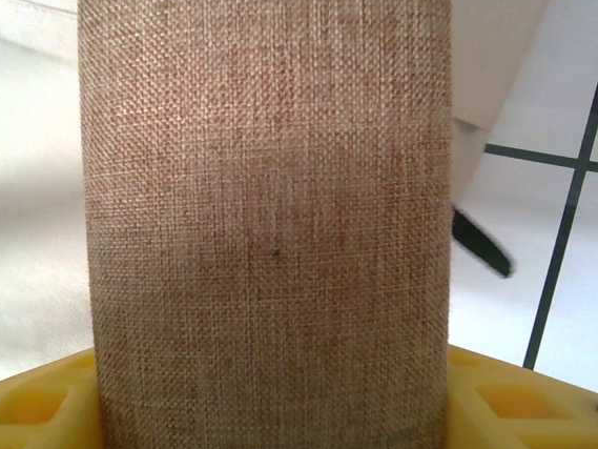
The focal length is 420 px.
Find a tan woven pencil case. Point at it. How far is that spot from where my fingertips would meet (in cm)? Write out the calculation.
Where the fingertips would meet: at (270, 365), depth ≈ 9.3 cm
Tan woven pencil case: at (262, 188), depth ≈ 6.1 cm
Ahead = object depth − fingertip depth = 6.1 − 9.3 = -3.2 cm
Right of the fingertips ≈ -0.2 cm
Down from the fingertips ≈ -3.8 cm
Distance = √(ahead² + right² + down²) = √((-3.2)² + (-0.2)² + (-3.8)²) = 5.0 cm
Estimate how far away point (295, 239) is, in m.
0.06
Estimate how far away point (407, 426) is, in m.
0.06
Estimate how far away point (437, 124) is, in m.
0.06
